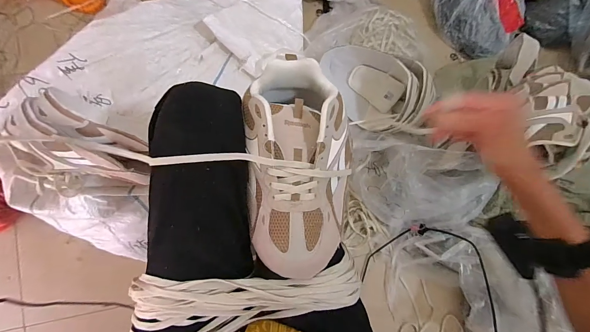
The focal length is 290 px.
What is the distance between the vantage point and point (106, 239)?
1.973ft

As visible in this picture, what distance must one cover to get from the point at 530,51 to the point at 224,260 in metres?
0.639

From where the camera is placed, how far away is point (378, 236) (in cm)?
73.5

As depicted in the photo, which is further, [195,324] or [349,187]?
[349,187]

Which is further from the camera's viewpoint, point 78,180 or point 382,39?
point 382,39

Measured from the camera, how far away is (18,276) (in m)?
0.645

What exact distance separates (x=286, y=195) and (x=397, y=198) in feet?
1.403

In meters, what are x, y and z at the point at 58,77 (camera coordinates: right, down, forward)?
(-0.488, -0.182, 0.593)

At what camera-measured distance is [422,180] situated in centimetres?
66.7

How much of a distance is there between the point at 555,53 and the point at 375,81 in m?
0.546

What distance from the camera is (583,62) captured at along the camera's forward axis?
2.651 ft

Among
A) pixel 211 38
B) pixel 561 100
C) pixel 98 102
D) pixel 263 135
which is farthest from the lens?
pixel 211 38

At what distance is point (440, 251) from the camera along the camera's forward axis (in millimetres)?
671

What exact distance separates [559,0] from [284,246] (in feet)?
3.244

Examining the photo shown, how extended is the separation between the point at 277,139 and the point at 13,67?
0.764 meters

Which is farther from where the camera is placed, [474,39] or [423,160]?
[474,39]

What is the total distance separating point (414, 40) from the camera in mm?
735

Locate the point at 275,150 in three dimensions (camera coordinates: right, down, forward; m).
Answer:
(-0.024, -0.019, 0.340)

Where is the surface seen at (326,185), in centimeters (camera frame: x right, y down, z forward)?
(4.0, 2.5, 36.3)

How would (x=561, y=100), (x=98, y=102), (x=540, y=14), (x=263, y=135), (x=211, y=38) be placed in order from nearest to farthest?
(x=263, y=135)
(x=561, y=100)
(x=98, y=102)
(x=211, y=38)
(x=540, y=14)

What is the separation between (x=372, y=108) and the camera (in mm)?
742

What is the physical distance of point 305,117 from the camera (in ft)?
1.184

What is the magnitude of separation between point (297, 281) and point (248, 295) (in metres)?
0.060
